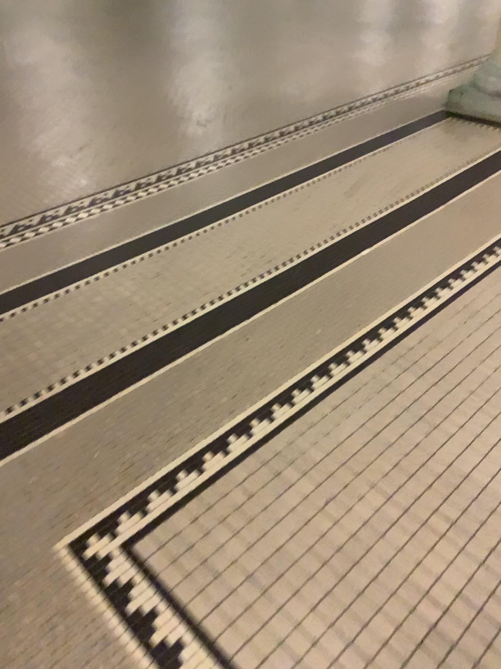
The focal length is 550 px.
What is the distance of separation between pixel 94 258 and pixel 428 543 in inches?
61.9

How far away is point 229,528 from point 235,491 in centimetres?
9

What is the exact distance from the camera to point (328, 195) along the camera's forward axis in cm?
257

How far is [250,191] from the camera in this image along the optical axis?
2.64 meters

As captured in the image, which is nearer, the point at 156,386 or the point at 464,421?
the point at 464,421

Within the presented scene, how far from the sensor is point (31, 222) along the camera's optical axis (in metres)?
2.45

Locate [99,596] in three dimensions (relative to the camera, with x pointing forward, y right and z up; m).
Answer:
(1.09, -0.30, -0.53)

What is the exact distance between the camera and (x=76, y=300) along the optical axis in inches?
75.9

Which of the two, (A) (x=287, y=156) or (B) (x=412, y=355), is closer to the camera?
(B) (x=412, y=355)

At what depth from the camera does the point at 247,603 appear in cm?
108

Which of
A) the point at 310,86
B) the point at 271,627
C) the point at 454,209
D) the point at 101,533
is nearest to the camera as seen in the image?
the point at 271,627

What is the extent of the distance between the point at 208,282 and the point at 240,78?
9.52 feet

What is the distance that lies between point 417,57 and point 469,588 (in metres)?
4.34

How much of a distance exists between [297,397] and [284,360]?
160 mm

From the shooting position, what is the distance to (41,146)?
10.6 feet

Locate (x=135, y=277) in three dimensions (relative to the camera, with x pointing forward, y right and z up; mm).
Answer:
(2041, -418, 185)

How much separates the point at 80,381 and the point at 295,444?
2.12 feet

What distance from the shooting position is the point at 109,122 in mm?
3572

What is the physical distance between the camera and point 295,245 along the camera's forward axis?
2205mm

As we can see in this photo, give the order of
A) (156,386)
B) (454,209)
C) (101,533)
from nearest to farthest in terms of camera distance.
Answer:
(101,533) → (156,386) → (454,209)

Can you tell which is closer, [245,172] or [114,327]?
[114,327]

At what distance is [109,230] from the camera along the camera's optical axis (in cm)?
236

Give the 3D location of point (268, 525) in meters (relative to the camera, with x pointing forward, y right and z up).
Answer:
(1.21, 0.04, -0.43)
